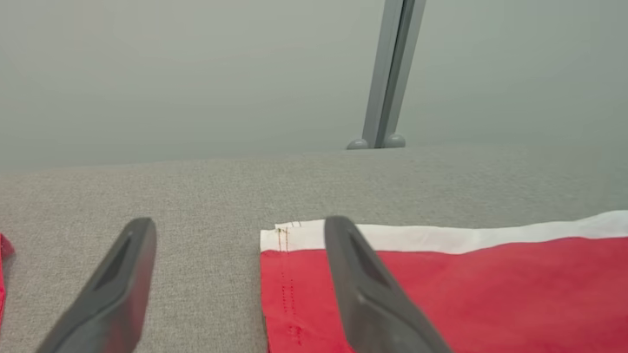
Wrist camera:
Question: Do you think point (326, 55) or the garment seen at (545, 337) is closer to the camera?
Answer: The garment seen at (545, 337).

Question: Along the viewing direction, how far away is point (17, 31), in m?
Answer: 0.543 metres.

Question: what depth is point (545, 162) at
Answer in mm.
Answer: 467 millimetres.

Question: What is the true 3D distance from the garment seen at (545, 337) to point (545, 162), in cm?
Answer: 28.4 centimetres.

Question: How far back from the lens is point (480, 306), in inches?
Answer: 9.5 inches.

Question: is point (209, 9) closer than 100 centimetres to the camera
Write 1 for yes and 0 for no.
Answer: 1

